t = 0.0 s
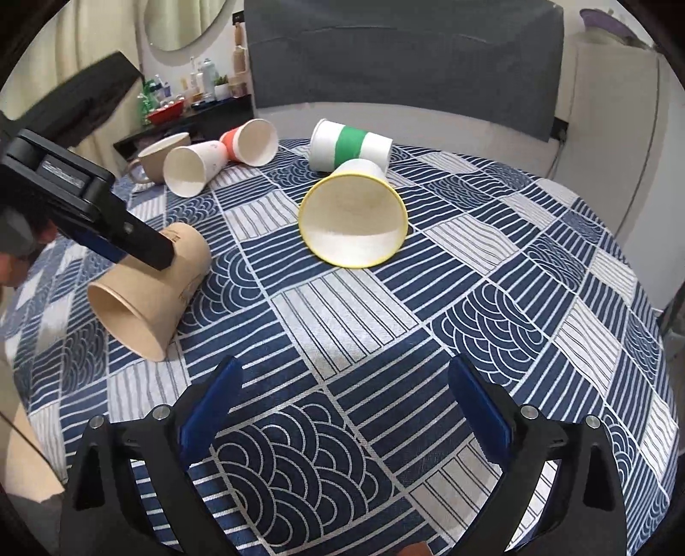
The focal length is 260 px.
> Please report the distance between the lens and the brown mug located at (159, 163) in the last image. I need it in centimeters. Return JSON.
{"answer_cm": 32.0}
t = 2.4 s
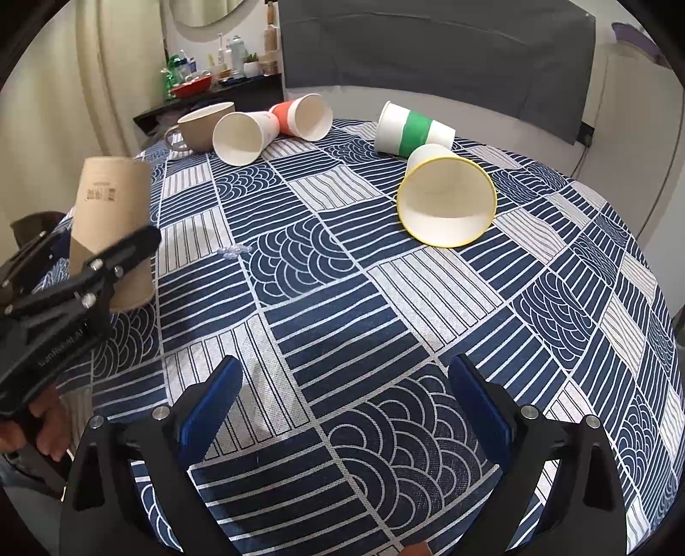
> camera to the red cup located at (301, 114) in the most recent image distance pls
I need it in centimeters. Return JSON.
{"answer_cm": 31.7}
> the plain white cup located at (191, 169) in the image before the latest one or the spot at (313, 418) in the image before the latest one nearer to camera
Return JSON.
{"answer": "spot at (313, 418) in the image before the latest one"}
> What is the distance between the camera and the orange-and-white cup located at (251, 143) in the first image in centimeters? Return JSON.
{"answer_cm": 33.6}
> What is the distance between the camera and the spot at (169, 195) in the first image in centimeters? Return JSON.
{"answer_cm": 32.2}
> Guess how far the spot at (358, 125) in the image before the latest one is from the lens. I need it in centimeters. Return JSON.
{"answer_cm": 84.7}
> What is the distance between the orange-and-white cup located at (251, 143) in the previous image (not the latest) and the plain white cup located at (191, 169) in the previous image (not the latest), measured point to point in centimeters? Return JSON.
{"answer_cm": 9.7}
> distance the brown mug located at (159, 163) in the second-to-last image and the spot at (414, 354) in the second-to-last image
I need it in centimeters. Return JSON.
{"answer_cm": 45.0}
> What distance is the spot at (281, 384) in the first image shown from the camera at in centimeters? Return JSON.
{"answer_cm": 14.1}
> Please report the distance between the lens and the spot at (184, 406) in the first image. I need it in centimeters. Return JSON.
{"answer_cm": 7.0}
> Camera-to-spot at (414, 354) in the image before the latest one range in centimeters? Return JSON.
{"answer_cm": 15.2}
